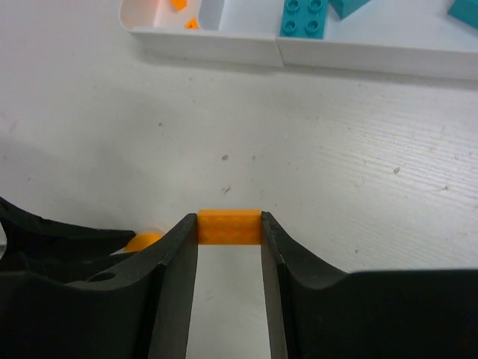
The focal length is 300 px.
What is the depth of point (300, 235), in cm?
22.3
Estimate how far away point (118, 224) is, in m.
0.270
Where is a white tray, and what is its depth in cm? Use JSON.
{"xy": [210, 46], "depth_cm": 22.7}
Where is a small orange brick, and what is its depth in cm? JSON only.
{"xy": [229, 229], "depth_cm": 14.5}
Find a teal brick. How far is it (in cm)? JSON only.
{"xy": [305, 18], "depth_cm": 20.9}
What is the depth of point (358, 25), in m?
0.219
